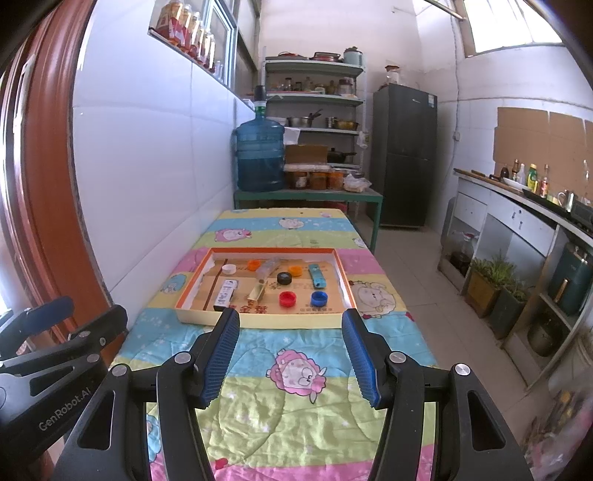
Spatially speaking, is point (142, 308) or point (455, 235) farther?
point (455, 235)

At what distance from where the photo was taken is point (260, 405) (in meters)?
0.23

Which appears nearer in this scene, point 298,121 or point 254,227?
point 254,227

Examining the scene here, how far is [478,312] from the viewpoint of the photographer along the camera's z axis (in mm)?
993

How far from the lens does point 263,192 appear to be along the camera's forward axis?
117.4 centimetres

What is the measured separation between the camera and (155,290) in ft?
1.42

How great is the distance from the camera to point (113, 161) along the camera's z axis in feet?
0.90

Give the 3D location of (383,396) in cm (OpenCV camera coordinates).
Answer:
(3.1, 4.8, 6.2)

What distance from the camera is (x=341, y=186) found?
4.035ft

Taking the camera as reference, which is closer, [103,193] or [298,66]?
[103,193]

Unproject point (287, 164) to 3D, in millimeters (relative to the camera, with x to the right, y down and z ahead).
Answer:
(-26, -504, 1224)

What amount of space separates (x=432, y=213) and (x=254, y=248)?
2.35 metres

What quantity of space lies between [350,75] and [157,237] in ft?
8.31

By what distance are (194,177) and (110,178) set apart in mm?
378

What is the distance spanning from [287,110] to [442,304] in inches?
90.06

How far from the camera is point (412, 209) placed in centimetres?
211.0

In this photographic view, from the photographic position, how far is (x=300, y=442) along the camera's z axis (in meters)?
0.19
